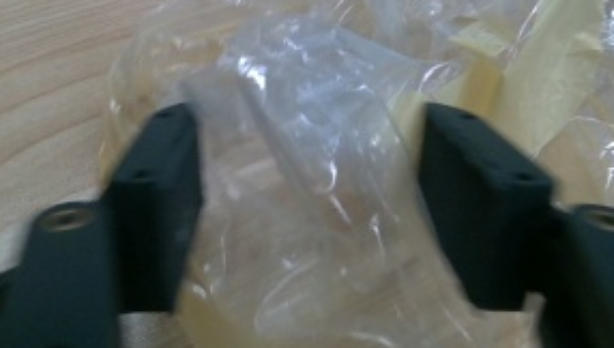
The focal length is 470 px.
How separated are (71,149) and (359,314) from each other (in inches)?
3.46

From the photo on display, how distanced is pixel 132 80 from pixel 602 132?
157 millimetres

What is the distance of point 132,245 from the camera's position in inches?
3.03

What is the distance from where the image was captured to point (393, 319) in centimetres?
10.8

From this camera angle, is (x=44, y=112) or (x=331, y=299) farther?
(x=44, y=112)

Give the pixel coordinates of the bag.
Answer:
[516, 50]

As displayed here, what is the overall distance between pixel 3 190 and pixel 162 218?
6.8cm

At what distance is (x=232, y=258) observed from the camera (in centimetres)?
10.8

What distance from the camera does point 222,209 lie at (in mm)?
113

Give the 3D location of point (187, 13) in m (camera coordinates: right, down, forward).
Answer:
(-0.041, -0.054, 0.153)

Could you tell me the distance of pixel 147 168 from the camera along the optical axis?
79 millimetres

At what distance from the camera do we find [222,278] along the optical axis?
0.344ft

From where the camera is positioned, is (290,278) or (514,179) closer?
(514,179)

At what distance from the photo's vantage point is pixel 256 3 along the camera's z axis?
6.36 inches

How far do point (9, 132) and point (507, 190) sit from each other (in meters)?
0.124

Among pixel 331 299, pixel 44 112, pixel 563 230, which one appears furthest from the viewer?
pixel 44 112

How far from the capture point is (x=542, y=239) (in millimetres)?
80

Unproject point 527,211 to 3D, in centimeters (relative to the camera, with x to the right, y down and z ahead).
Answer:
(3.6, 0.6, 7.8)
